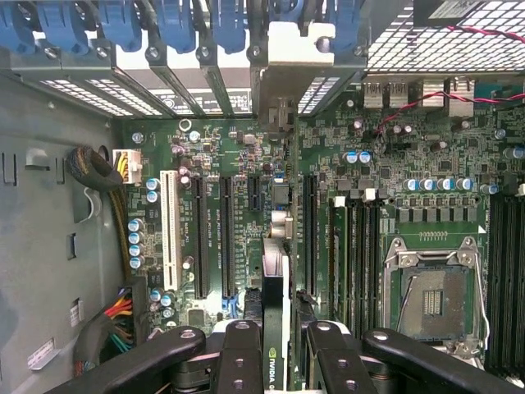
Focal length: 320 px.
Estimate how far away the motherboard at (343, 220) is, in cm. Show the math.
Real size ≈ 27.6 cm
Edge pixels: (128, 206), (490, 231)
Apparent size = √((490 − 128)² + (231 − 206)²) = 363 px
Depth = focal length × real size / apparent size = 320 × 27.6 / 363 = 24.3 cm
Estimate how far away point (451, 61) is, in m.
0.183
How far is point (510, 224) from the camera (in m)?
0.243
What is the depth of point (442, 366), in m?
0.085
